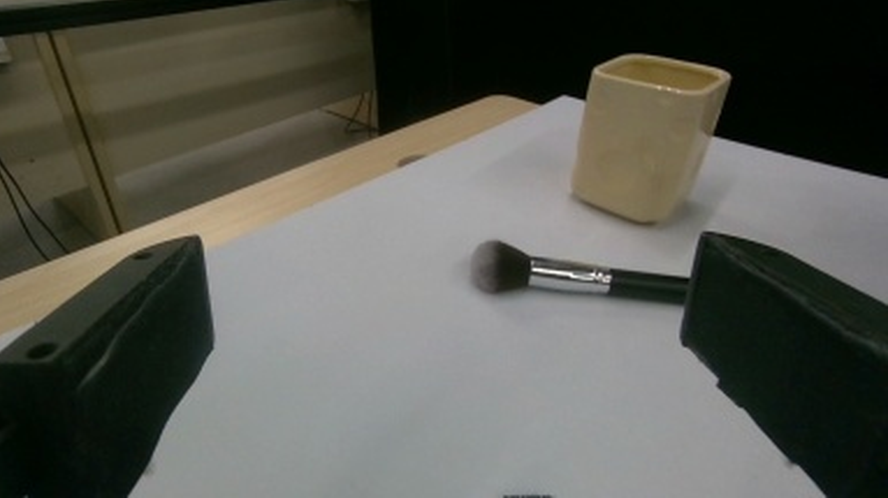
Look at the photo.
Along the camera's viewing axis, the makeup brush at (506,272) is 31.9 centimeters out.
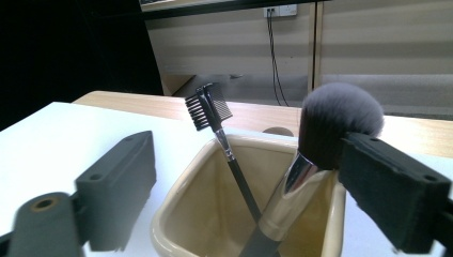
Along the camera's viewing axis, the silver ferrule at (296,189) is 11.8 centimeters out.
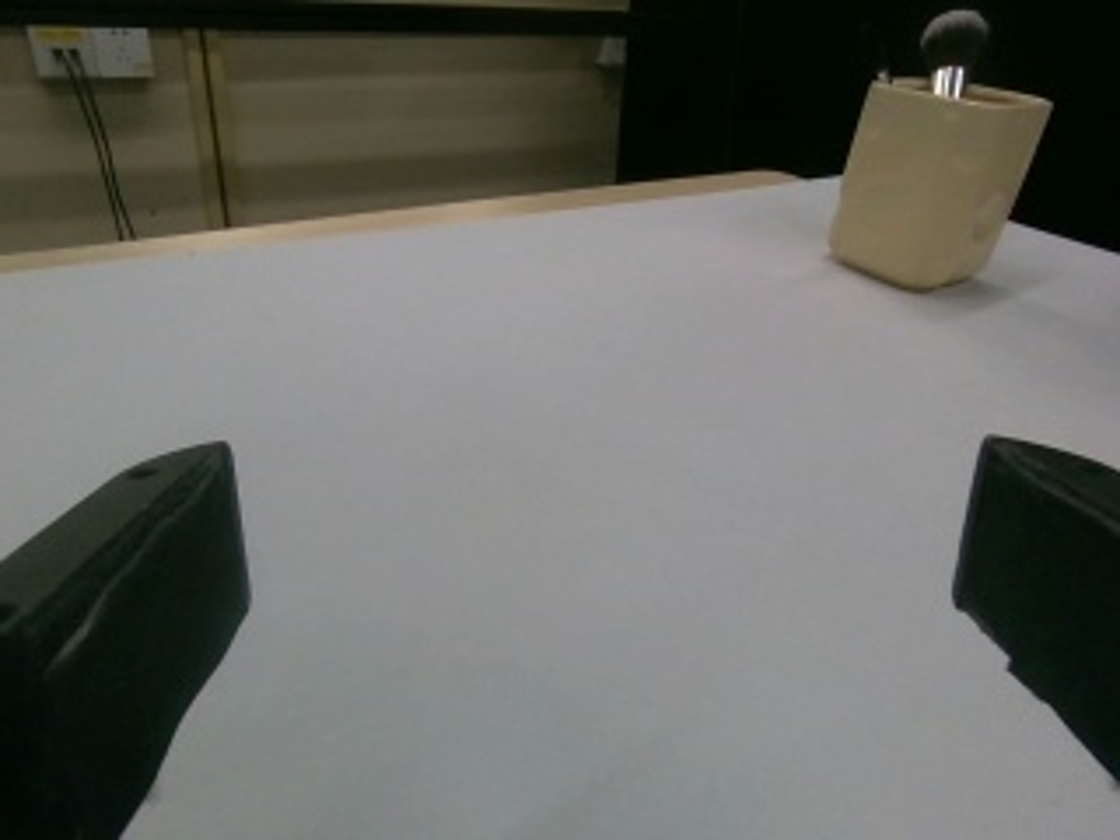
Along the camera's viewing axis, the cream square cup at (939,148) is 41.9 centimeters out.
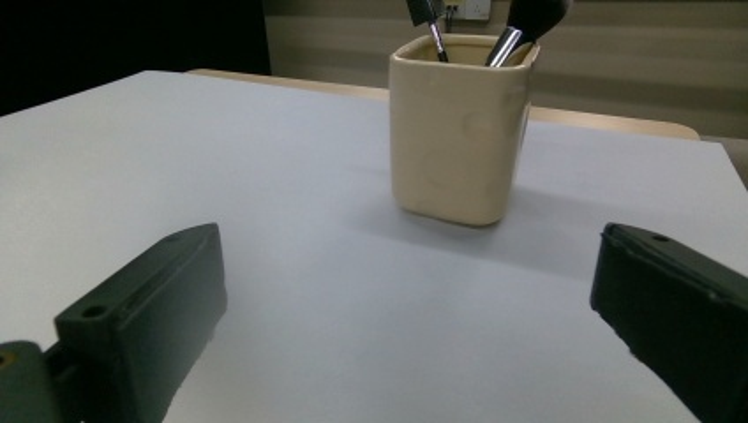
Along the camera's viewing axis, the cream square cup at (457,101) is 21.4 centimeters out.
